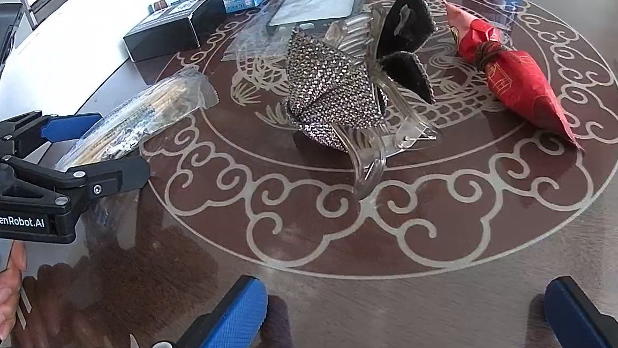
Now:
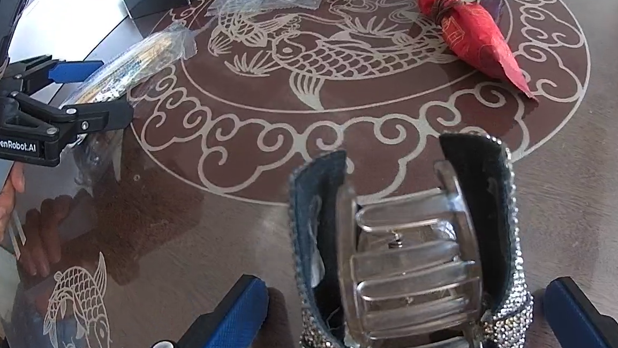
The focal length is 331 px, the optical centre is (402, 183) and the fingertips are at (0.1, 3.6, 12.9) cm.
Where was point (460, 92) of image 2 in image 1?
[522, 142]
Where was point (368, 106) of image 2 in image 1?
[436, 162]
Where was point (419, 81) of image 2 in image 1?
[479, 133]
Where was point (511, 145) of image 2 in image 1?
[579, 193]
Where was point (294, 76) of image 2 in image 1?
[343, 130]
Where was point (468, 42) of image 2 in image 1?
[519, 91]
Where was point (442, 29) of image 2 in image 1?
[486, 76]
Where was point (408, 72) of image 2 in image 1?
[467, 123]
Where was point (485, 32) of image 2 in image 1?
[537, 82]
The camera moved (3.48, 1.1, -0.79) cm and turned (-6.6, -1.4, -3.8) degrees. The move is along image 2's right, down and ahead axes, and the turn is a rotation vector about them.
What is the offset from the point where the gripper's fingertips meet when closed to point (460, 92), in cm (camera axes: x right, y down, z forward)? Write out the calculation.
Match in image 1: (522, 142)
Lens distortion: small
Corrected for the turn = (522, 142) rotated by (6.6, 1.4, 3.8) degrees = (538, 111)
Disparity in x = 538 - 460 = 78 px
Pixels from centre = 538 - 402 = 136 px
Depth = (focal length * move right - pixels from centre * move ahead) / disparity = (331 * 3.48 - 136 * (-0.79)) / 78 = (1151.88 - (-107.44)) / 78 = 1259.32 / 78 = 16.1 cm
Right of the camera: about 3.0 cm
Down from the camera: about -4.6 cm
Offset = (right, down, depth) - fingertips = (3.0, -4.6, 16.1) - (0.1, 3.6, 12.9) = (2.9, -8.2, 3.2) cm
Is that point where the fingertips would close? no
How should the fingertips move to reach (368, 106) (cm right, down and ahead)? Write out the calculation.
Match in image 1: (436, 162)
Lens distortion: small
Corrected for the turn = (436, 162) rotated by (6.6, 1.4, 3.8) degrees = (447, 126)
Disparity in x = 447 - 368 = 79 px
Pixels from centre = 447 - 402 = 45 px
Depth = (focal length * move right - pixels from centre * move ahead) / disparity = (331 * 3.48 - 45 * (-0.79)) / 79 = (1151.88 - (-35.55)) / 79 = 1187.43 / 79 = 15.0 cm
Right of the camera = (x - centre x) * depth / focal length = (368 - 402) * 15.0 / 331 = -1.5 cm
Down from the camera = (y - centre y) * depth / focal length = (106 - 183) * 15.0 / 331 = -3.5 cm
Offset = (right, down, depth) - fingertips = (-1.5, -3.5, 15.0) - (0.1, 3.6, 12.9) = (-1.6, -7.1, 2.1) cm
Is that point where the fingertips would close? no
